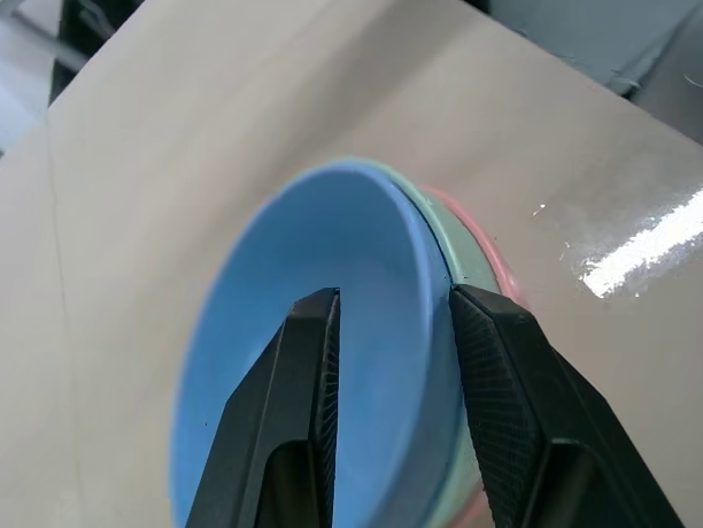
What's the distance from my viewpoint to point (553,173), in inches? 8.4
What's the distance from my viewpoint to point (259,162), in inches? 13.0
What's the distance from my viewpoint to point (592,96), in inches? 8.5
What's the distance from my viewpoint to point (548,60), in inches? 9.3
What's the distance from my viewpoint to point (494,192), in inches? 8.8
